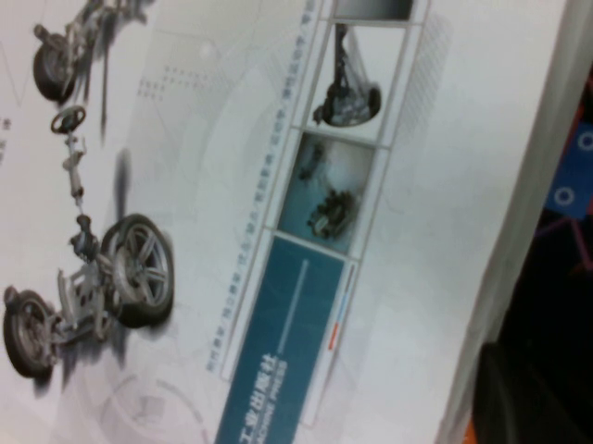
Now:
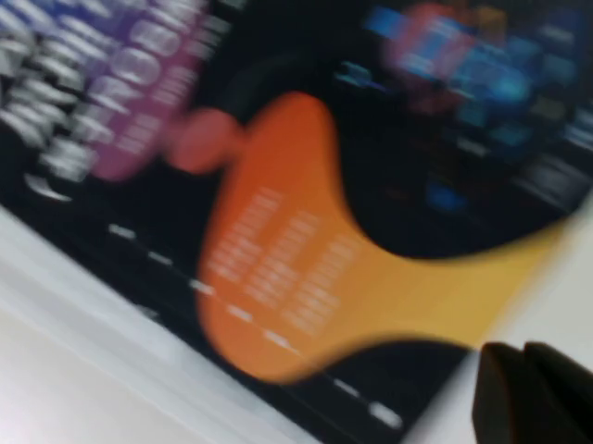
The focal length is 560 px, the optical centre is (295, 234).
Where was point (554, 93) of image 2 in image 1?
out of view
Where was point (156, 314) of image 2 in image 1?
out of view
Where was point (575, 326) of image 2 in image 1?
out of view
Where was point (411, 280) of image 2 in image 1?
out of view
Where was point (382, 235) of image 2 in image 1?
out of view
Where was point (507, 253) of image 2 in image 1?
out of view
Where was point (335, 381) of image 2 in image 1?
out of view
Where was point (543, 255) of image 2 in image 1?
out of view
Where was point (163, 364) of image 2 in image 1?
out of view
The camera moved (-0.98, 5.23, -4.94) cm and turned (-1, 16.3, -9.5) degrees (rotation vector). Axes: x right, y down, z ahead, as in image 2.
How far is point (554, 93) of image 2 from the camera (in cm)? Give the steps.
Same point in image 1: out of view, so can't triangulate
Depth: about 17.6 cm
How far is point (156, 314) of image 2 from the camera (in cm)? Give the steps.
Same point in image 1: out of view, so can't triangulate
Depth: about 20.2 cm
